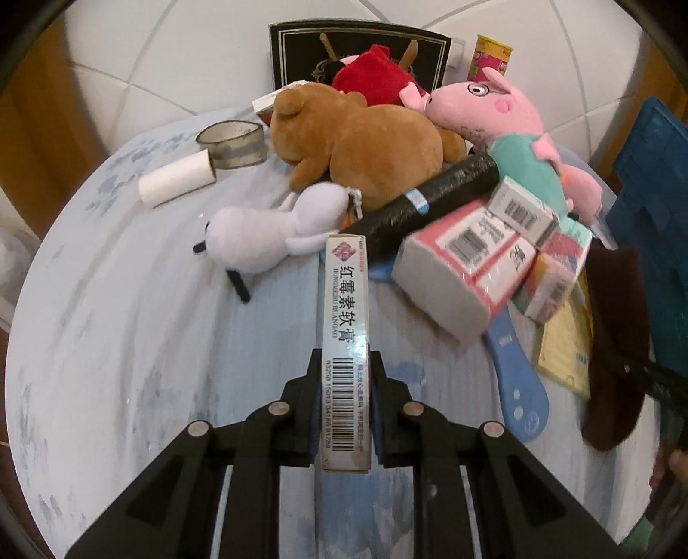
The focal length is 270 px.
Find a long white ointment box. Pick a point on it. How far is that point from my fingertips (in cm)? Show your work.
Where the fingertips would meet: at (342, 359), depth: about 13.1 cm
Long white ointment box: at (346, 318), depth: about 10.0 cm
Ahead = object depth - fingertip depth = 10.0 - 13.1 = -3.1 cm
Right of the fingertips: about 0.2 cm
Down from the fingertips: about -2.4 cm
Straight-line distance = sqrt(ahead^2 + right^2 + down^2) = sqrt((-3.1)^2 + 0.2^2 + (-2.4)^2) = 3.9 cm
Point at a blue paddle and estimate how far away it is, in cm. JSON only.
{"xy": [516, 370], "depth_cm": 18.2}
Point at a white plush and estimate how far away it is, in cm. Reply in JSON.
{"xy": [267, 232], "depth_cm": 19.6}
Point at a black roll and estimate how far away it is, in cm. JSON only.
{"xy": [430, 202], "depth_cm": 18.4}
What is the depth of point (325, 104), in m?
0.198
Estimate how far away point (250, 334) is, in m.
0.199
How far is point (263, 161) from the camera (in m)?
0.307
